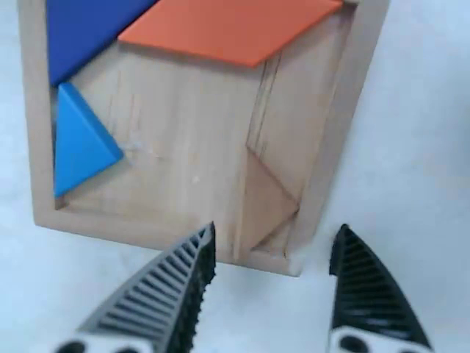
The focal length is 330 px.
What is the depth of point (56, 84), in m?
0.119
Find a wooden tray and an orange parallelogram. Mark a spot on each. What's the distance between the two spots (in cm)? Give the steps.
Wooden tray: pixel (332, 125), depth: about 12.6 cm
Orange parallelogram: pixel (228, 30), depth: about 11.0 cm
Gap across the image: about 4.9 cm
Depth gap = 12.6 - 11.0 = 1.6 cm
Straight-line distance = sqrt(gap across the image^2 + depth gap^2) = sqrt(4.9^2 + 1.6^2) = 5.2 cm
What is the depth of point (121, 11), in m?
0.107
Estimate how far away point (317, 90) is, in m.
0.122
